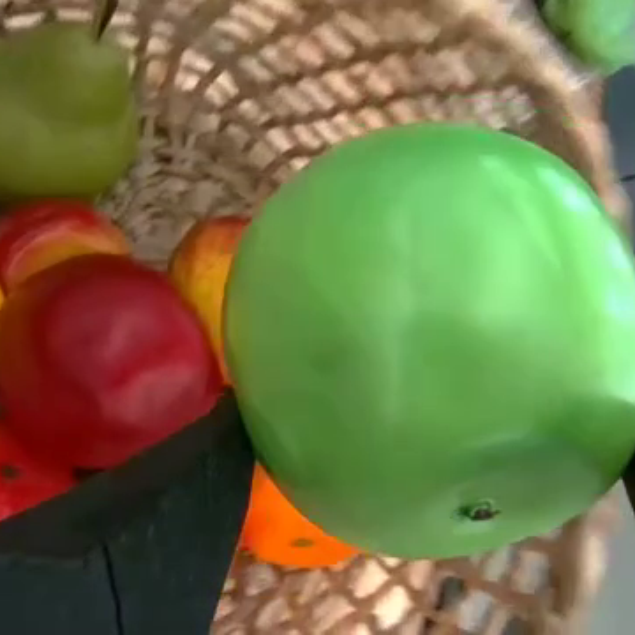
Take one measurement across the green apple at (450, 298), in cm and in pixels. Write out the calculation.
Physical size ≈ 7.2 cm
Endpoints: (380, 555), (497, 131)
Apparent size = √((497 - 380)² + (555 - 131)²) = 440 px
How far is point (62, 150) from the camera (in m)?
0.247
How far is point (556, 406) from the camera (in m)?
0.081
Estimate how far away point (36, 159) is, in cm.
24.3
